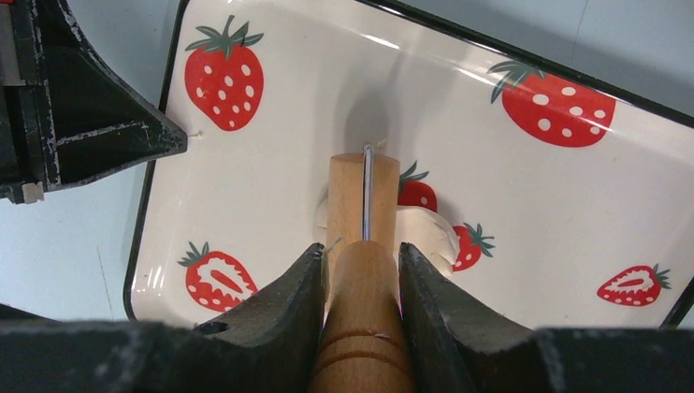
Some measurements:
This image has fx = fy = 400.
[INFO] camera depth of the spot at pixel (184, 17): 22.9 cm
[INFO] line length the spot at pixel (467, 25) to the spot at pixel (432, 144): 7.0 cm
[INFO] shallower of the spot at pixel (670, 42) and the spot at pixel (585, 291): The spot at pixel (670, 42)
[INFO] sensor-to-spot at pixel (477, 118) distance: 24.1 cm
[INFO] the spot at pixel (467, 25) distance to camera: 22.9 cm
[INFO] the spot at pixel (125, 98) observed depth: 20.9 cm
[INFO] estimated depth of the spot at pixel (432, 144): 24.7 cm
